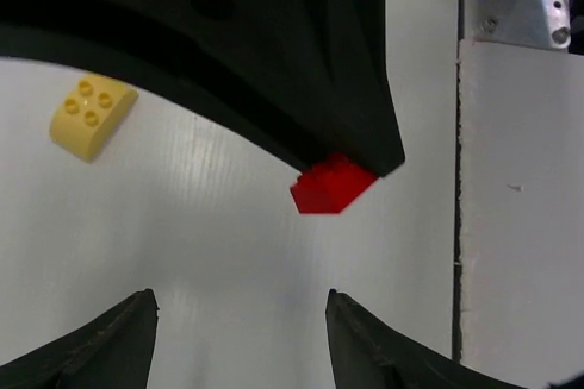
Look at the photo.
Input: After swapping the positions of the yellow brick at (93, 110) and the red lego at (329, 187) in an editor, which side of the red lego at (329, 187) is the yellow brick at (93, 110) on, left or right?
Output: right
Input: Would the yellow brick at (93, 110) take up less of the picture if it were relocated to the red lego at (329, 187)'s position?
Output: no
Input: To slide the red lego at (329, 187) until it touches the yellow brick at (93, 110), which way, right or left, must the red lego at (329, 187) be pushed as seen in the image?
Output: left
